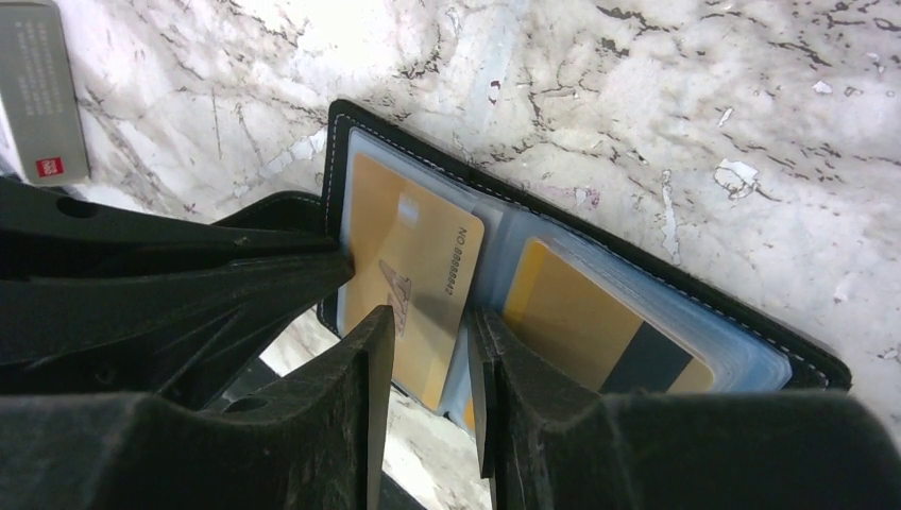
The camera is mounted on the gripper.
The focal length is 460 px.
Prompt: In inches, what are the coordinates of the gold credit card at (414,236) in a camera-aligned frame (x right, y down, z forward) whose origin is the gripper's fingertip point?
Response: (-0.2, -1.0, -0.1)

